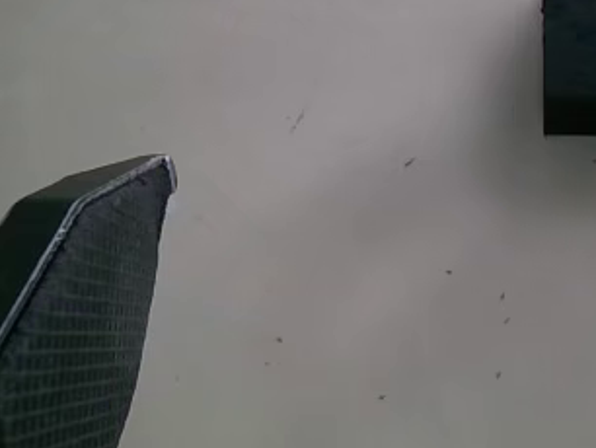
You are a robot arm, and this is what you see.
1. In the actual world, the point at <583, 92> is how far from the point at <447, 176>?
Somewhere around 4.5 cm.
2. For this image, is the point at <32, 8> less than 10 cm away from the camera? (yes/no)
no
3. What distance separates the point at <507, 119> from the camera?
I'd say 22.0 cm.
